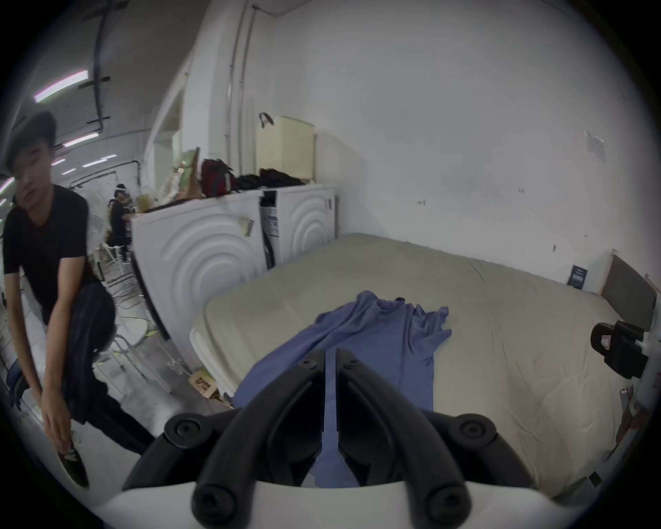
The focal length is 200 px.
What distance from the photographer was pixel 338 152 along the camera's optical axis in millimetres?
1313

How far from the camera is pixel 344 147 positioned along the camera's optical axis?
1279 millimetres

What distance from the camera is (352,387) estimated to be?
7.3 cm

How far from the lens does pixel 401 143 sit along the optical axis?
1064 millimetres

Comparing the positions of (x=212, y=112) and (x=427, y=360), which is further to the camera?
(x=212, y=112)

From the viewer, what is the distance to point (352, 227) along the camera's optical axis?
1480 mm

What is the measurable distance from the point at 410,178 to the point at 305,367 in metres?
1.32

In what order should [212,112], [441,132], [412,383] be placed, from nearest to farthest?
[412,383]
[441,132]
[212,112]

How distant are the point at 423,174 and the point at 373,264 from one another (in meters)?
0.72

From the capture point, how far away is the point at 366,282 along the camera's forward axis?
726 mm

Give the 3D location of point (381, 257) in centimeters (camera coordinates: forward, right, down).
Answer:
(95.7, 25.5, -3.7)

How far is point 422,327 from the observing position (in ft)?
1.51

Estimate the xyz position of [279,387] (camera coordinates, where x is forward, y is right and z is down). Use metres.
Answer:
(0.068, -0.021, 0.050)

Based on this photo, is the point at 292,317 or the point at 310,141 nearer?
the point at 292,317

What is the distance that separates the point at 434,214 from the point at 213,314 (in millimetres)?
1286

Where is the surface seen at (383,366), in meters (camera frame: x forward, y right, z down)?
(0.374, 0.112, 0.217)

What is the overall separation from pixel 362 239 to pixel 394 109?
931 millimetres

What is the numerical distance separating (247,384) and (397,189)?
1.30 meters

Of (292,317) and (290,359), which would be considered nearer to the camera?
(290,359)

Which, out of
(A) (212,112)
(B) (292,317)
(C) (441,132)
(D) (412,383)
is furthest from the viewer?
(A) (212,112)

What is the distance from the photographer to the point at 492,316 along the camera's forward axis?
49.3cm

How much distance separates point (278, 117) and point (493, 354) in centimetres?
155.4

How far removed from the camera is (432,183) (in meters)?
1.06
